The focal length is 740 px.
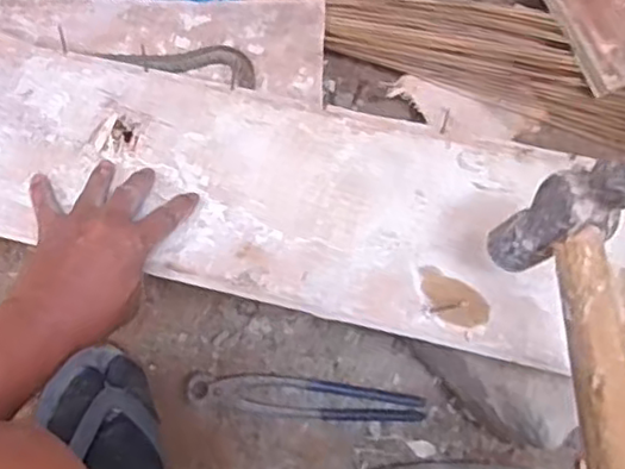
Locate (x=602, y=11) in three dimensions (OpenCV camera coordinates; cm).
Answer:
(28.6, -22.4, 78.5)

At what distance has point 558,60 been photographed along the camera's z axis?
0.797m

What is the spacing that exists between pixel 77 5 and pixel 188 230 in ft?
1.058

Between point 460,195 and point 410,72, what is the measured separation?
212 mm

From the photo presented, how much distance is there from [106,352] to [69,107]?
0.235 meters

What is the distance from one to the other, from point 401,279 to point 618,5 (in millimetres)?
420

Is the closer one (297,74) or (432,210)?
(432,210)

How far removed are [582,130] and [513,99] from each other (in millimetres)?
77

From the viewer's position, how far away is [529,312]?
0.568 meters

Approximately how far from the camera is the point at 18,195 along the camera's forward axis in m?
0.538

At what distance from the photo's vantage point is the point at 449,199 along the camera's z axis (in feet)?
2.064

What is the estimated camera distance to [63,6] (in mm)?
719

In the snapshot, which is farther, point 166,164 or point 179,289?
point 179,289

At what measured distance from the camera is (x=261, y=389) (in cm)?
73.0

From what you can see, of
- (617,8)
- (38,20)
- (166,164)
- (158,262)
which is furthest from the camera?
(617,8)

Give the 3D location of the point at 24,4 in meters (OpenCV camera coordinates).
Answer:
(-0.291, -0.233, 0.712)

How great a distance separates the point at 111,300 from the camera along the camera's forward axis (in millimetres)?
464

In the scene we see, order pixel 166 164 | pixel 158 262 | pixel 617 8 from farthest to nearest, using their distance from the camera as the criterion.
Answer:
pixel 617 8, pixel 166 164, pixel 158 262

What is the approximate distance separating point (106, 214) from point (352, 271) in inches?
7.28

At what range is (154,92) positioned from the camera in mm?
645

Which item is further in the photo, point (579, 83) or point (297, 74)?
point (579, 83)

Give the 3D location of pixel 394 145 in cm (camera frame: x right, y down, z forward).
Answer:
(6.9, -7.8, 66.5)

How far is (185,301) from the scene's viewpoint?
28.42 inches
